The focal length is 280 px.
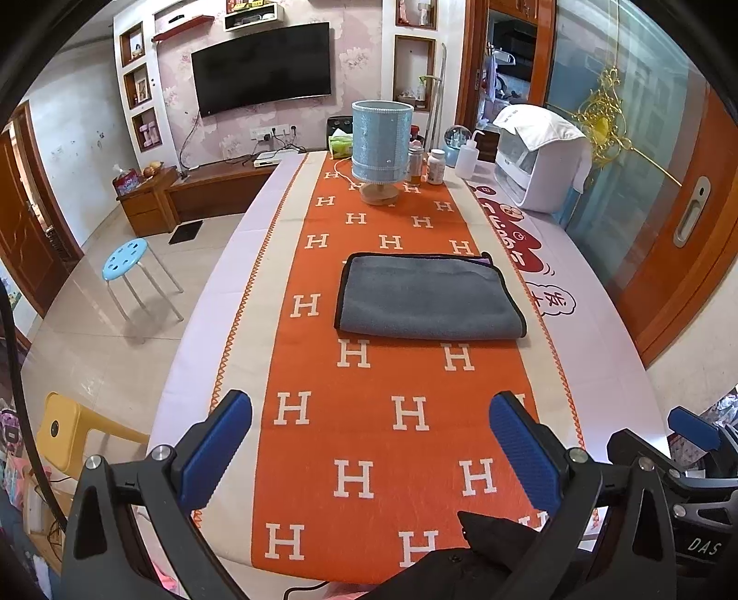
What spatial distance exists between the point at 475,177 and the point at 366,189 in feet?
1.365

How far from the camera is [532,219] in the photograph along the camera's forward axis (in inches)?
26.42

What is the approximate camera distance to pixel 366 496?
0.897 feet

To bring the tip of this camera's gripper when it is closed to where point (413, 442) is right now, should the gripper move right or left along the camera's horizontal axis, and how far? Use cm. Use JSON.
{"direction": "right", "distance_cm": 5.7}

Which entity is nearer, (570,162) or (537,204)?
(570,162)

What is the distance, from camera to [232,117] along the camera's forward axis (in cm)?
172.2

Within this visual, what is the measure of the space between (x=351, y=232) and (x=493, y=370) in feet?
1.295

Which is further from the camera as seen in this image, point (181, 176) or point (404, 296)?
point (181, 176)

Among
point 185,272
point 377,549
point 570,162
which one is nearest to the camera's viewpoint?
point 377,549

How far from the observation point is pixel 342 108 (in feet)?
5.844

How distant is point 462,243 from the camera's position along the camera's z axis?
1.881 feet

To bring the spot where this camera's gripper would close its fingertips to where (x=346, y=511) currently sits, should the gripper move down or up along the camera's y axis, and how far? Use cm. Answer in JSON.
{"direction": "down", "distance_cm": 18.7}

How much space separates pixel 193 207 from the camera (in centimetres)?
195.6

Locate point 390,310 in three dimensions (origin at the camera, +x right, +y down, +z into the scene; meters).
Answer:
(0.035, -0.003, 0.425)

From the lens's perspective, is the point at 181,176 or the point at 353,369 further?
the point at 181,176

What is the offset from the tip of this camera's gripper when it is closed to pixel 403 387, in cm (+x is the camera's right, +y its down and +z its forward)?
(4.8, 6.4, 23.4)

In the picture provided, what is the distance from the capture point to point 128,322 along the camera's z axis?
134.3cm

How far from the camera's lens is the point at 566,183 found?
0.593 meters

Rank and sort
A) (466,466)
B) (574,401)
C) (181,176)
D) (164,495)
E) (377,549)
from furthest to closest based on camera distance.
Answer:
(181,176), (574,401), (466,466), (377,549), (164,495)

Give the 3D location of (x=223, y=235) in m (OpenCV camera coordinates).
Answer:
(-1.073, -0.575, 1.870)

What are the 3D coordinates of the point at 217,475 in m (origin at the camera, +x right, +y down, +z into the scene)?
(-0.049, 0.053, 0.072)

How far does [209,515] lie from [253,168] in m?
2.166

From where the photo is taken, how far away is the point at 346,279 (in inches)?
18.53

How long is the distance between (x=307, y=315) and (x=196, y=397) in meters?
0.217

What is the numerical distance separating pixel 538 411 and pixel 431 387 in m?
0.164

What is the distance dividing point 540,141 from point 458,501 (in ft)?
2.464

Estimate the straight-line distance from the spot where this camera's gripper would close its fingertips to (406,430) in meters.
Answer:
0.230
